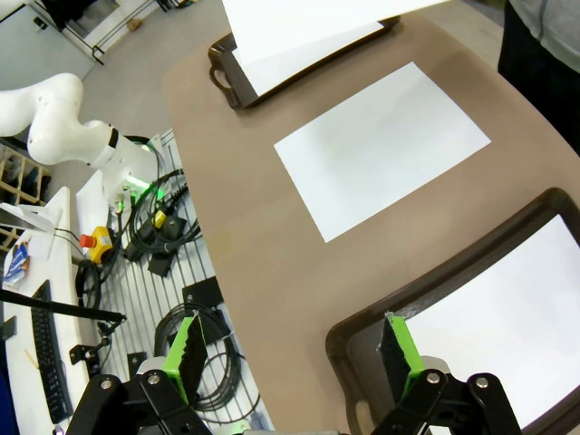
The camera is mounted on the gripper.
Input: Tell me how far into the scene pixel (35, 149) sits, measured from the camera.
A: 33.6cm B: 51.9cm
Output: B
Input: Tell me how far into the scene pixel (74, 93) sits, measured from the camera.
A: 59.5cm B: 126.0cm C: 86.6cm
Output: A
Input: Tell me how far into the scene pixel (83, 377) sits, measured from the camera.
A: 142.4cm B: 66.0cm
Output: B
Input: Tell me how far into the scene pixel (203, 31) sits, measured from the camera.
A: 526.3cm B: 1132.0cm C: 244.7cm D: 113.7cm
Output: C
